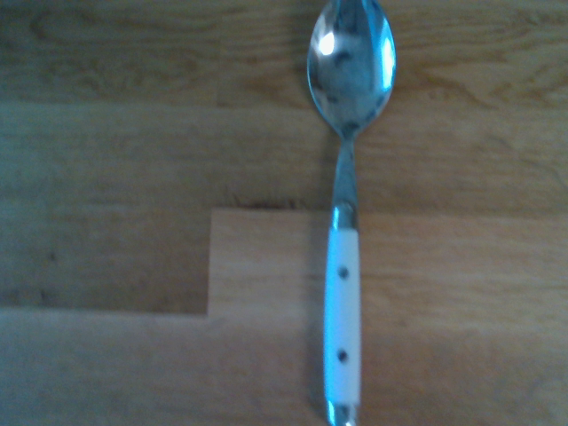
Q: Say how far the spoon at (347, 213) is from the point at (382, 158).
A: 3.7cm
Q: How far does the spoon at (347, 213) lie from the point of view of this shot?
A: 24.7cm
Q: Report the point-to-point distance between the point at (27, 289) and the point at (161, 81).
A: 12.5cm
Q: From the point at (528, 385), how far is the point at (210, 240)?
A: 16.1cm
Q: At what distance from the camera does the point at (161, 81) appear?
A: 28.1cm
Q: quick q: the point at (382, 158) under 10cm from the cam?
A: No
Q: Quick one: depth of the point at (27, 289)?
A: 27.0cm
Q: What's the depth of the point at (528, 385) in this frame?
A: 24.5cm
